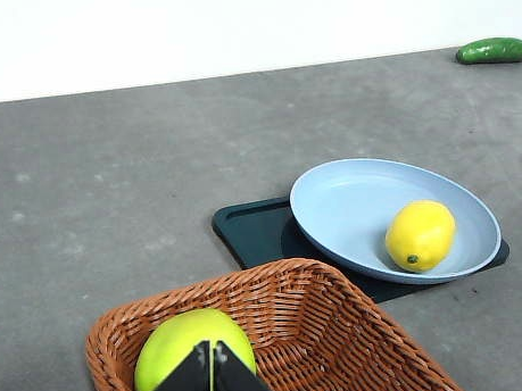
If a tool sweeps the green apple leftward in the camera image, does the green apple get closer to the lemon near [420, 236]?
no
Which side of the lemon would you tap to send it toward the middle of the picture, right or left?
right
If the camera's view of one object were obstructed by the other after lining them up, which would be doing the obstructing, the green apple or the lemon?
the green apple
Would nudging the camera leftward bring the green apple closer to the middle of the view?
yes
